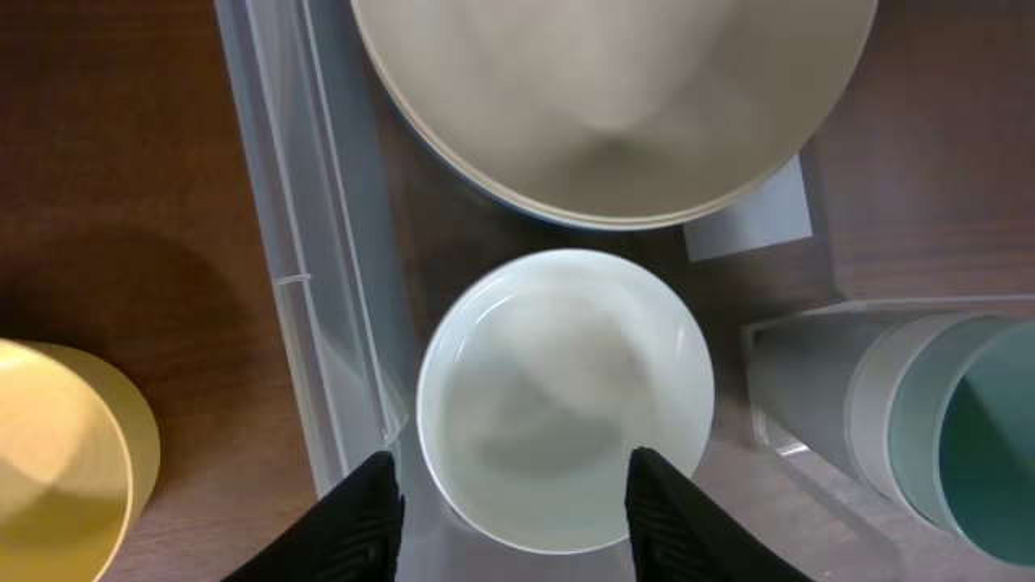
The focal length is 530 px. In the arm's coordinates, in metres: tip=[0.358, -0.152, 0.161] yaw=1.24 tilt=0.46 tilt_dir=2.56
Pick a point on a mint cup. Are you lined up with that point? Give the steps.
Mint cup: pixel (961, 438)
Going straight down, the gripper lands at: (475, 362)
Error right in the image ≈ 0.197 m
Error up in the image ≈ -0.025 m
Image right, in the arm's axes = (cos(yaw), sin(yaw)) = (cos(1.24), sin(1.24)) = (0.325, 0.946)
Image up, in the arm's axes = (-sin(yaw), cos(yaw)) = (-0.946, 0.325)
Move = error right × image right + error up × image up = 0.197 × (0.325, 0.946) + (-0.025) × (-0.946, 0.325) = (0.088, 0.178) m
Goal = tip + move = (0.358, -0.152) + (0.088, 0.178) = (0.446, 0.026) m
Distance to move = √(0.088² + 0.178²) = 0.199 m
Lined up (within 0.02 m)? 0.199 ≥ 0.02, so no
